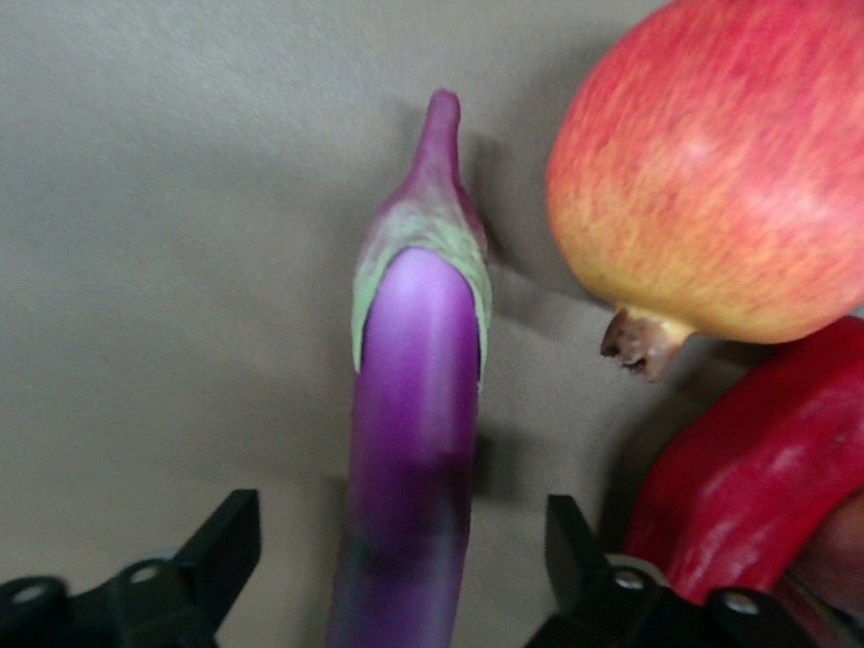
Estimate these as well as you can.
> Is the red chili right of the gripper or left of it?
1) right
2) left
1) right
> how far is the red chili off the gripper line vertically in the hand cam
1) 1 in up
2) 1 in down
1) 1 in up
